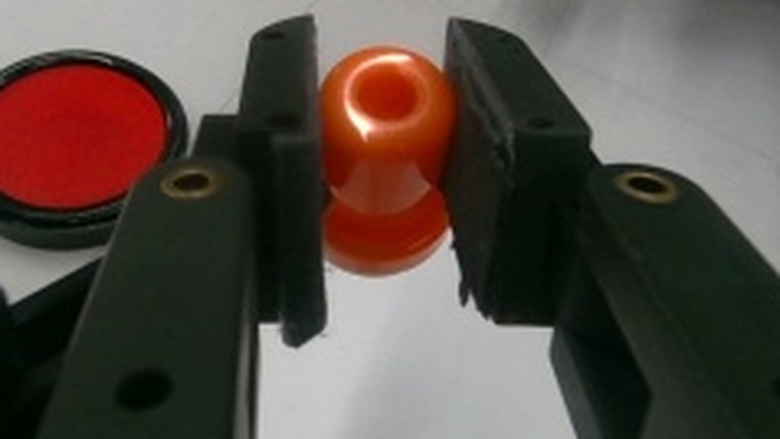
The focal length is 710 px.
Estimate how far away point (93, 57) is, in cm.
23.0
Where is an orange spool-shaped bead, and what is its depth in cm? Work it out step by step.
Position in the image: (385, 90)
Endpoints: (388, 47), (388, 273)
Apparent size = 273 − 47 = 226 px
True size ≈ 3.4 cm
Depth = focal length × true size / apparent size = 710 × 3.4 / 226 = 10.7 cm
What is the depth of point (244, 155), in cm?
8.2
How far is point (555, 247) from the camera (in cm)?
8.4
